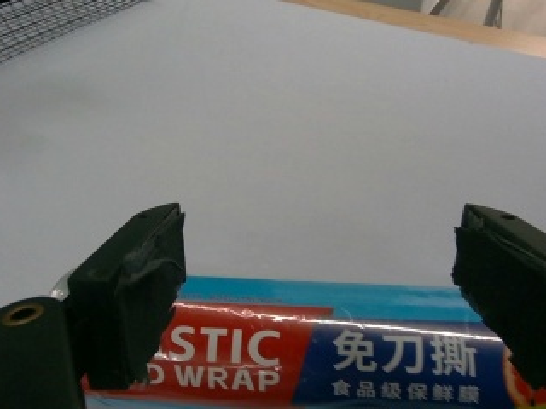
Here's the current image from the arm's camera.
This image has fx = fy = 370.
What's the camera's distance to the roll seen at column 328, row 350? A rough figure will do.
around 139 mm
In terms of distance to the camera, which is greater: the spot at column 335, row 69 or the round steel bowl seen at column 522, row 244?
round steel bowl not found
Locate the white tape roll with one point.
can't see any white tape roll
